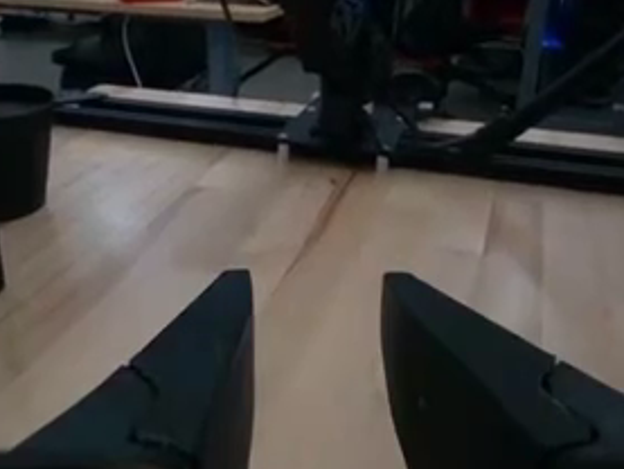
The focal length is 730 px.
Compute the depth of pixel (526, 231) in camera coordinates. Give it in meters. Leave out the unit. 0.654
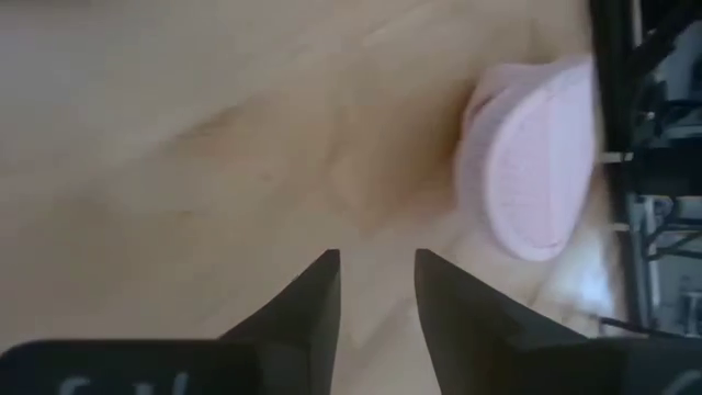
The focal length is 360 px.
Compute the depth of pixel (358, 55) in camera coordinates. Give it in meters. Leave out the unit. 0.180
